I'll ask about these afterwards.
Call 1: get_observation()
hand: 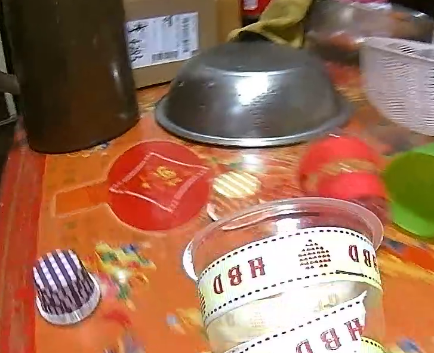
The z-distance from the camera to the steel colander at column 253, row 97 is 49.7 centimetres.
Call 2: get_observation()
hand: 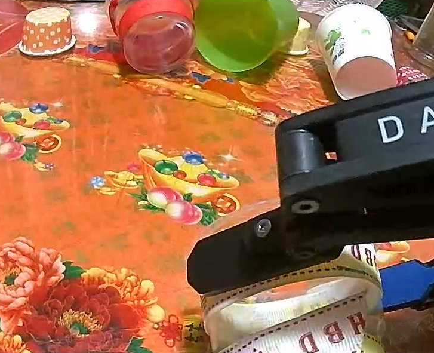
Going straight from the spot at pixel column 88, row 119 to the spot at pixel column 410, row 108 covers 23.9 centimetres.
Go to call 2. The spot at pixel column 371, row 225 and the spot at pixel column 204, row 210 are 14.8 centimetres apart.
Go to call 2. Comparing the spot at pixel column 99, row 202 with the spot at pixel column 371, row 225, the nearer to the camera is the spot at pixel column 371, row 225.
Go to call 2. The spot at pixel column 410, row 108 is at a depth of 7.8 centimetres.
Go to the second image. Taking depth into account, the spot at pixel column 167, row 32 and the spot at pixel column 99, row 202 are 14.3 centimetres apart.
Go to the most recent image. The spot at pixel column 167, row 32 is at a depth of 31.0 centimetres.
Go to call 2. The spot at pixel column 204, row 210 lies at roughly 23.8 centimetres from the camera.
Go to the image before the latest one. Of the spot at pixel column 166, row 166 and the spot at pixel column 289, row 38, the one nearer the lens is the spot at pixel column 166, row 166.
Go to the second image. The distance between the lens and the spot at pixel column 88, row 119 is 28.3 centimetres.
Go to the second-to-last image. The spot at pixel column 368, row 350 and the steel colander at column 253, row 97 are 40.6 centimetres apart.
